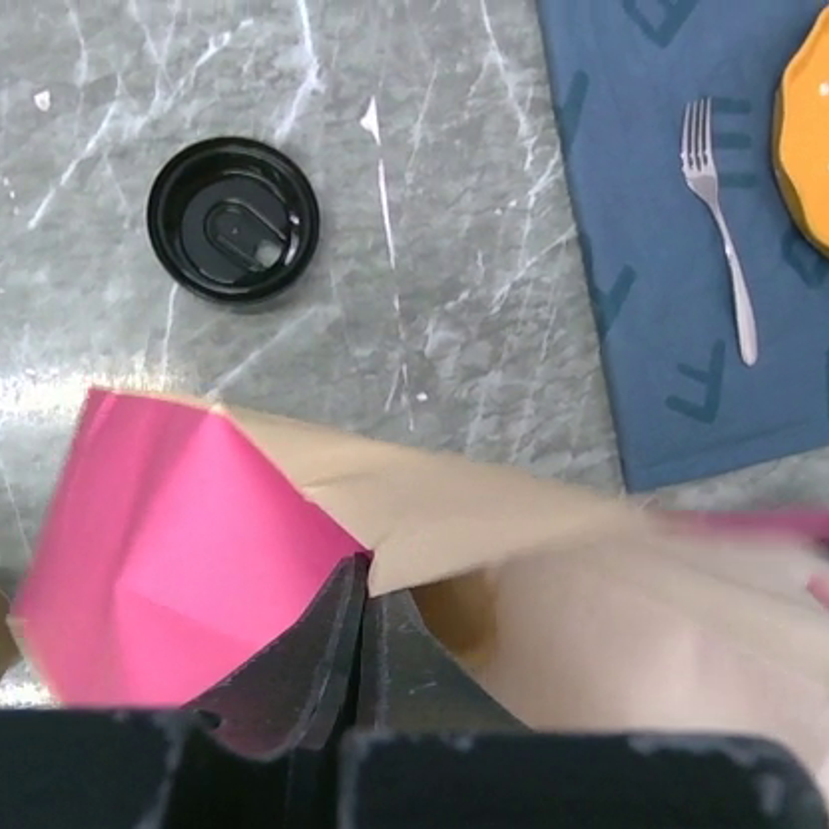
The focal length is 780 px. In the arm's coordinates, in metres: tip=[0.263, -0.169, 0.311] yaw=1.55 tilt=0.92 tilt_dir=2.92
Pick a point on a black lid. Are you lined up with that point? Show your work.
Black lid: at (232, 218)
Going straight down, the gripper lands at: (259, 521)
Offset right in the image ≈ -0.019 m
Offset up in the image ≈ 0.166 m
Image right, in the arm's axes = (cos(yaw), sin(yaw)) = (cos(1.55), sin(1.55)) = (0.021, 1.000)
Image up, in the arm's axes = (-sin(yaw), cos(yaw)) = (-1.000, 0.021)
Move = offset right × image right + offset up × image up = -0.019 × (0.021, 1.000) + 0.166 × (-1.000, 0.021) = (-0.166, -0.016) m
Target = tip + move = (0.263, -0.169) + (-0.166, -0.016) = (0.097, -0.185) m
Length of the move = √((-0.166)² + (-0.016)²) = 0.167 m
Lined up (within 0.02 m)? 0.167 ≥ 0.02, so no
